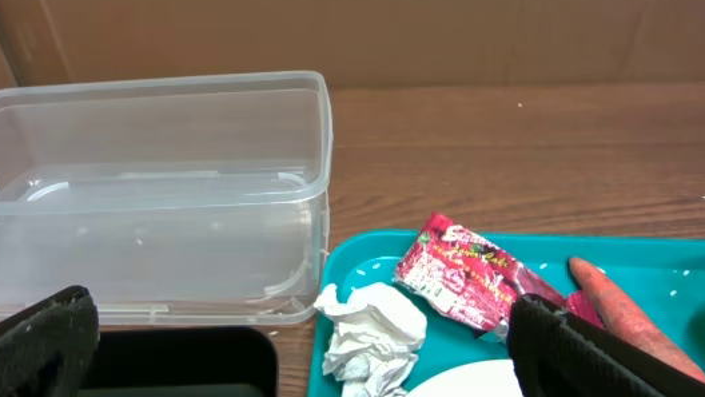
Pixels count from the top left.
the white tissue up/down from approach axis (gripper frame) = 12.0 cm down
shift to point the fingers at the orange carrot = 18.6 cm right, 12.1 cm down
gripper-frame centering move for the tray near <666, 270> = 25.5 cm right, 13.1 cm down
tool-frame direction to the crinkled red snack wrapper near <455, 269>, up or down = Down
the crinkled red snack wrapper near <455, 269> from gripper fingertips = 22.5 cm
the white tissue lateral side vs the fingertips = Right
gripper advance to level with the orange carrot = 10.7 cm
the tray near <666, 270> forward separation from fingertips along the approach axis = 16.6 cm
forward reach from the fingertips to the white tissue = 10.8 cm
